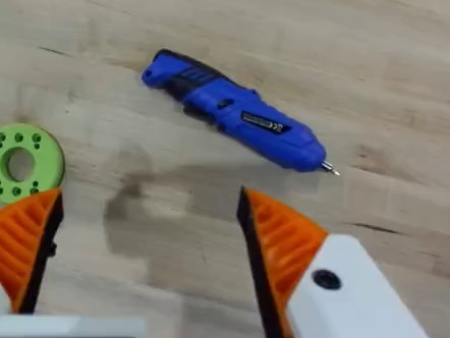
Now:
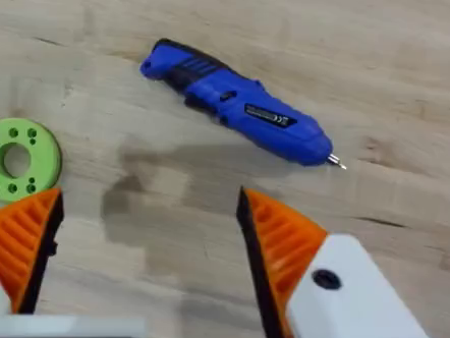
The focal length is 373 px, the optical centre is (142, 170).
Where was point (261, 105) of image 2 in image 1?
[257, 112]
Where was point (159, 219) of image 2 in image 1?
[158, 223]
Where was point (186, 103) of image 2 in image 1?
[185, 111]
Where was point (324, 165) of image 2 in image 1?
[318, 171]
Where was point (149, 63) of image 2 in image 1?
[149, 72]
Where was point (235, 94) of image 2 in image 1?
[232, 102]
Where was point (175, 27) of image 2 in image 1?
[175, 39]
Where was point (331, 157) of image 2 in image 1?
[325, 163]
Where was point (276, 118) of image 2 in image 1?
[271, 125]
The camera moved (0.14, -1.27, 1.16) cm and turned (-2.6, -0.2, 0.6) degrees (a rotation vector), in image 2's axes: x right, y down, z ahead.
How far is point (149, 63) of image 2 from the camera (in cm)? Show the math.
In image 1: (149, 72)
Lens distortion: small
Without the rotation = (149, 72) rotated by (2.6, 0.2, -0.6) degrees = (149, 54)
Disparity in y = 54 − 63 = -9 px, too small to triangulate
Estimated depth ≈ 35.7 cm
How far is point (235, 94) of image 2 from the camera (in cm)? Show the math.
In image 1: (232, 102)
Lens distortion: small
Without the rotation = (232, 102) rotated by (2.6, 0.2, -0.6) degrees = (233, 83)
Disparity in y = 83 − 94 = -11 px
Pixels from centre = 83 − 170 = -87 px
Depth = (focal length × move down − pixels from centre × move ahead) ÷ disparity = (373 × (-1.27) − (-87) × 1.16) ÷ (-11) = (-473.71 − (-100.92)) ÷ (-11) = -372.79 ÷ (-11) = 33.9 cm
